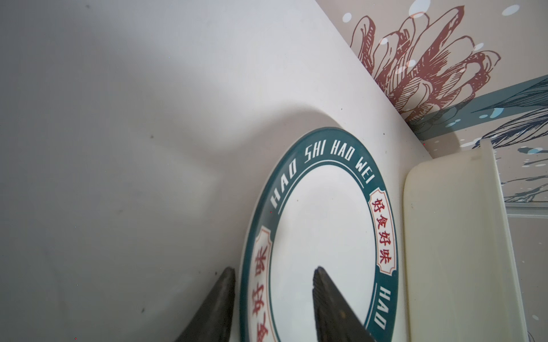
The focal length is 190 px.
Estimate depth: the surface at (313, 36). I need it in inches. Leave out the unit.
6.8
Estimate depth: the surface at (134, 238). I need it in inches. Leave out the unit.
2.9
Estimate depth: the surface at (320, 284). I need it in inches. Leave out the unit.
3.2
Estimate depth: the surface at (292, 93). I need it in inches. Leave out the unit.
5.7
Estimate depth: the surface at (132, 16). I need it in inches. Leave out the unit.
3.3
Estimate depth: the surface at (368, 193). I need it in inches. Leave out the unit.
7.3
